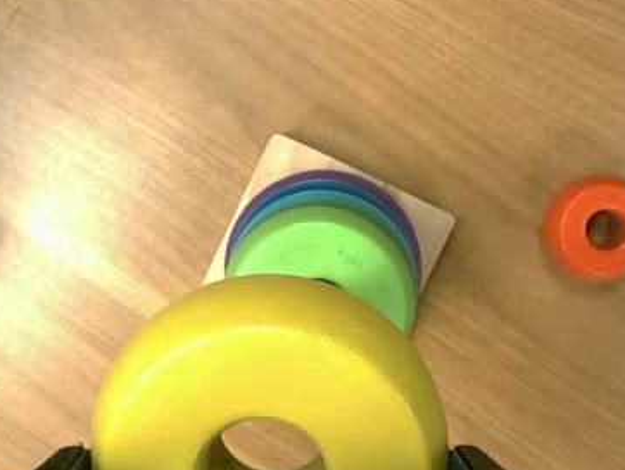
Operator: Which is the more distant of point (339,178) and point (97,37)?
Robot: Point (97,37) is deeper.
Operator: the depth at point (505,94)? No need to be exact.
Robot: 29 cm from the camera.
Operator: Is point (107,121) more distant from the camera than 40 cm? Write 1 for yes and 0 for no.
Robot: 0
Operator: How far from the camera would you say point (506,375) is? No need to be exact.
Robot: Point (506,375) sits about 30 cm away.
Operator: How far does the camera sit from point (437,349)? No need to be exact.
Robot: It's 30 cm away.
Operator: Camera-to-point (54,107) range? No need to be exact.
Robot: I'd say 30 cm.
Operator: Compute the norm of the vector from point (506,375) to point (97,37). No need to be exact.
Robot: approx 24 cm
